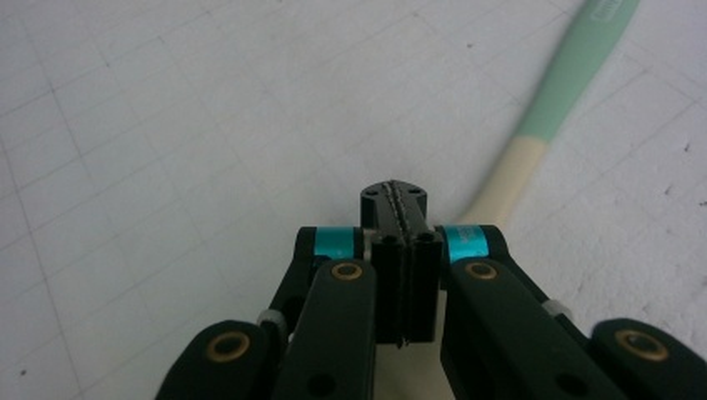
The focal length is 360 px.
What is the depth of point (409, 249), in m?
0.07
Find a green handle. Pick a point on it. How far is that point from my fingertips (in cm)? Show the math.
Where the fingertips would meet: pixel (381, 220), depth ≈ 11.2 cm
Green handle: pixel (592, 35), depth ≈ 13.8 cm
Ahead = object depth - fingertip depth = 13.8 - 11.2 = 2.6 cm
Right of the fingertips ≈ 8.3 cm
Down from the fingertips ≈ -7.0 cm
Straight-line distance = √(ahead² + right² + down²) = √(2.6² + 8.3² + (-7.0)²) = 11.2 cm
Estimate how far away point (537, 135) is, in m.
0.12
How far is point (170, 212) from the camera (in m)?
0.12
